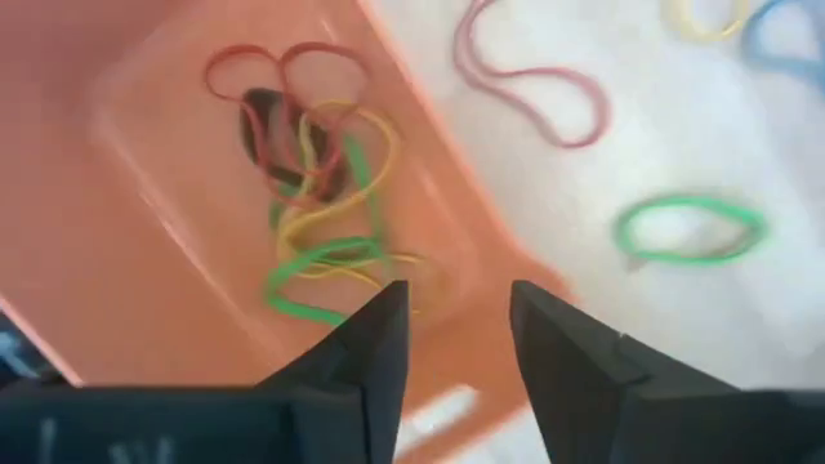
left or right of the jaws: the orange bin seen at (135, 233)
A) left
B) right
A

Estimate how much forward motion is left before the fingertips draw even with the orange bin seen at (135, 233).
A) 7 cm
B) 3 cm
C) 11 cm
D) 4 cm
A

